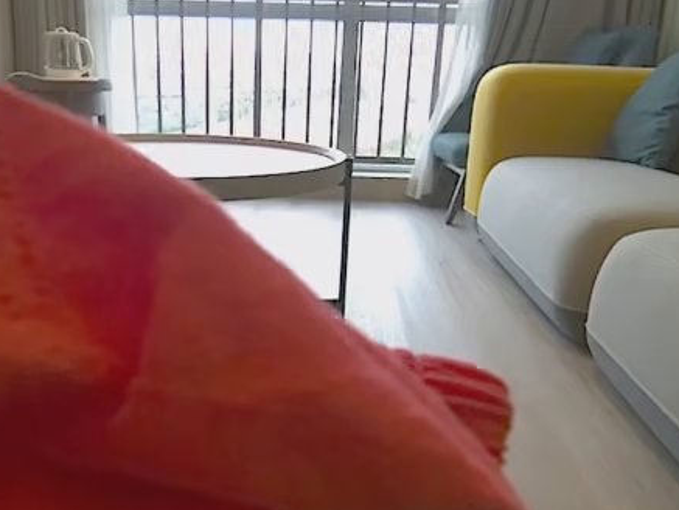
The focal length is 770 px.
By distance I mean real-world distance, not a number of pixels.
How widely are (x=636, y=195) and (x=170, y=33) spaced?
2.46 m

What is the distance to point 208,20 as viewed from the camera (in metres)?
3.58

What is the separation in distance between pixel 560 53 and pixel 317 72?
108.8cm

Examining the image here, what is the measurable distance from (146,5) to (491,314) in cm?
240.2

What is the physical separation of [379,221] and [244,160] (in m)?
1.61

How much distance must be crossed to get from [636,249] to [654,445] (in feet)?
1.18

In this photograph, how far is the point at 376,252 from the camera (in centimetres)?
267.3

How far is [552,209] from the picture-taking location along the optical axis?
195.7 centimetres

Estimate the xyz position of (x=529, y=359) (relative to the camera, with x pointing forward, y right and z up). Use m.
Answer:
(1.768, 0.427, -0.239)

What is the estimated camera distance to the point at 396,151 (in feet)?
12.46

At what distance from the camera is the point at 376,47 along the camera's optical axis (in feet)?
11.99

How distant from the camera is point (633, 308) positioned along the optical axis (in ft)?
4.73

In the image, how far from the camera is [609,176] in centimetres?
213.6

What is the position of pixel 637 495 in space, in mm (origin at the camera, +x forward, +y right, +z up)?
(1239, 471, -381)

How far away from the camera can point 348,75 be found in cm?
367.0

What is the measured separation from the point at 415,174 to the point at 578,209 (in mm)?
1854

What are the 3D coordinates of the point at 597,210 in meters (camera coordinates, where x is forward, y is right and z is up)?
(1.766, 0.574, 0.098)

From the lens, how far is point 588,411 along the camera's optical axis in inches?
59.92
